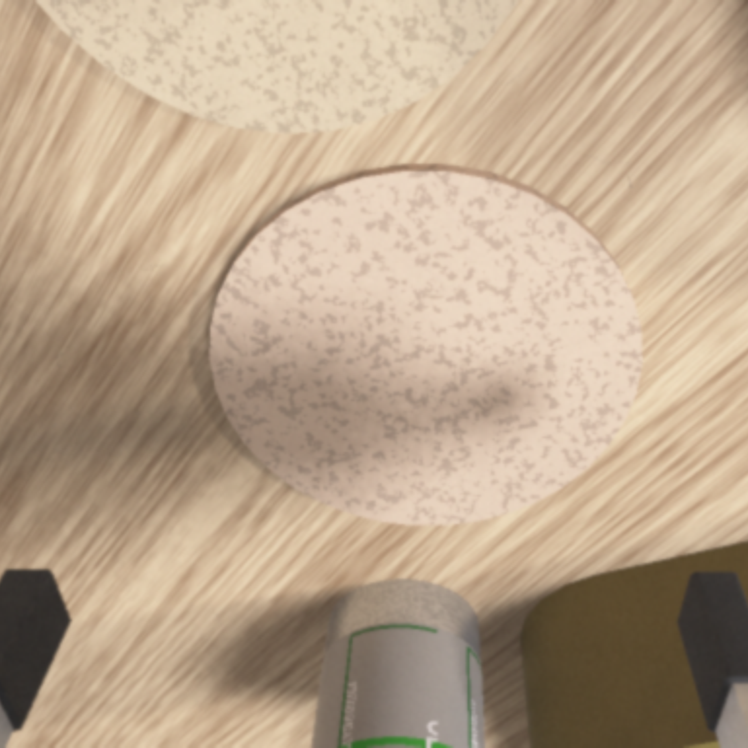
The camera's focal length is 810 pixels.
how far r the fingers from the coaster at pixel 425,345
(Unit: centimetres) Number only.
Answer: 6.5
How far does the arm still need to advance before the fingertips are even with the surface at 336,489? (Unit: centimetres) Number only.
Answer: 6.5
Which way must you shift to be aligned with the surface at 739,254: left or right?
Answer: right
how far left or right do the fingers have to go to be in line with the surface at 336,489
(Unit: centimetres) Number only. Positive means right.
Answer: -1.7
Moving forward 3cm along where it's aimed, does the hand stay short of the surface at 739,254? Return a boolean.
Answer: True
